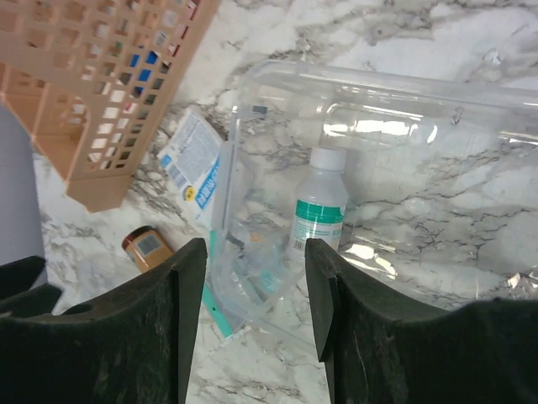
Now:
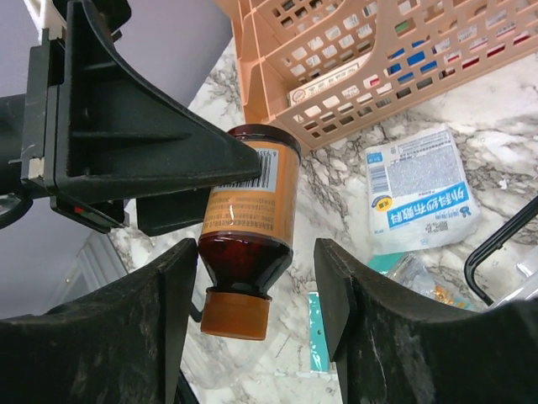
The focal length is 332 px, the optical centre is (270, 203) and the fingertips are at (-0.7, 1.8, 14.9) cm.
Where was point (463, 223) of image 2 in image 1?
[240, 177]
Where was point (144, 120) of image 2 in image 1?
out of view
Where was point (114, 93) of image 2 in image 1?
out of view
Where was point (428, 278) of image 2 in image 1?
[245, 230]
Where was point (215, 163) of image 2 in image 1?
out of view
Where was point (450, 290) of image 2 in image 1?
[262, 231]
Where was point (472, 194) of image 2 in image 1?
[237, 151]
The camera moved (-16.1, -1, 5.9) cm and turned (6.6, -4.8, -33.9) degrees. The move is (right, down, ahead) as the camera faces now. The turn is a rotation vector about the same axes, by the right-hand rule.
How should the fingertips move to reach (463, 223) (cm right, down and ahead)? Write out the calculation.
Match in image 1: (240, 177)
Lens distortion: small
Corrected for the turn = (240, 177) rotated by (-6.6, 4.8, 33.9) degrees = (275, 209)
Shift in x = 275 - 463 = -188 px
Pixels from centre = 275 - 270 = 5 px
Depth = (focal length * move right - pixels from centre * move ahead) / shift = (332 * (-16.1) - 5 * 5.9) / (-188) = (-5345.2 - 29.5) / (-188) = -5374.7 / (-188) = 28.6 cm
Right of the camera ≈ 16.8 cm
Down from the camera ≈ 1.7 cm
Offset = (right, down, depth) - fingertips = (16.8, 1.7, 28.6) - (-0.7, 1.8, 14.9) = (17.5, -0.1, 13.7) cm
Would closing now pinch that exact spot? no
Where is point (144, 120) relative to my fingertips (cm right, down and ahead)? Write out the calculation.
Match in image 1: out of view, so can't triangulate
Depth ≈ 15.3 cm
Right of the camera = (x - centre x) * depth / focal length = (144 - 270) * 15.3 / 332 = -5.8 cm
Down from the camera = (y - centre y) * depth / focal length = (120 - 203) * 15.3 / 332 = -3.8 cm
Offset = (right, down, depth) - fingertips = (-5.8, -3.8, 15.3) - (-0.7, 1.8, 14.9) = (-5.1, -5.6, 0.4) cm
Would closing now pinch that exact spot? no
